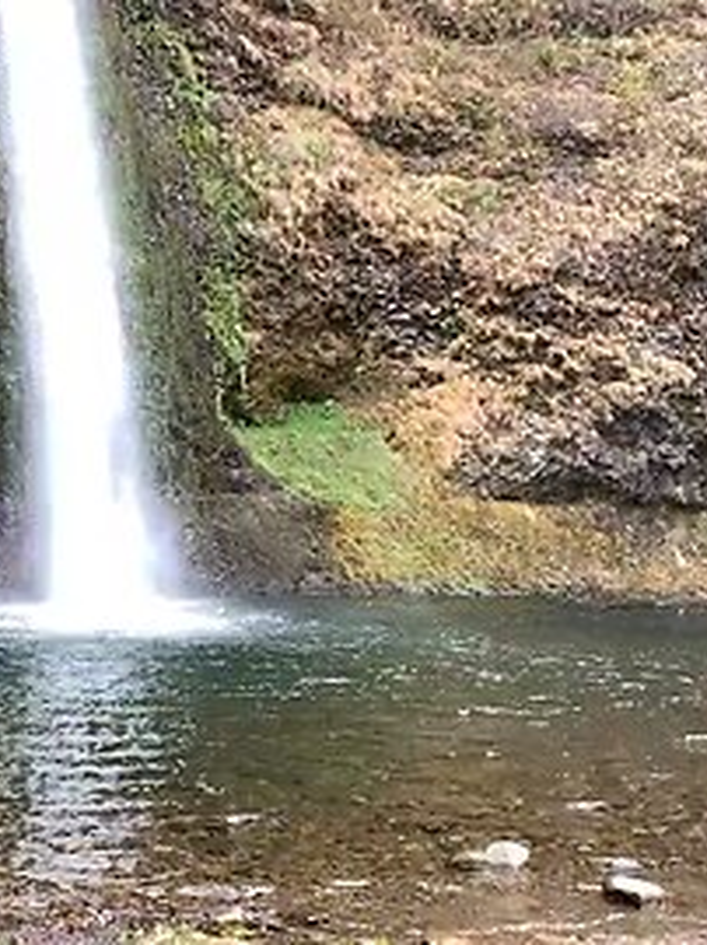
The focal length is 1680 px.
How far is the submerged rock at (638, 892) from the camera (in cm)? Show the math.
Opposite edges: (601, 882), (666, 899)
True size ~ 25.8 cm
Size in the image = sqrt((666 - 601)**2 + (899 - 882)**2) = 67 px
Depth = focal length * true size / size in the image = 1680 * 25.8 / 67 = 646.9 cm
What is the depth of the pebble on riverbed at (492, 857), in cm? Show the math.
Opposite edges: (455, 855), (530, 857)
True size ~ 31.7 cm
Size in the image = sqrt((530 - 455)**2 + (857 - 855)**2) = 75 px
Depth = focal length * true size / size in the image = 1680 * 31.7 / 75 = 710.1 cm
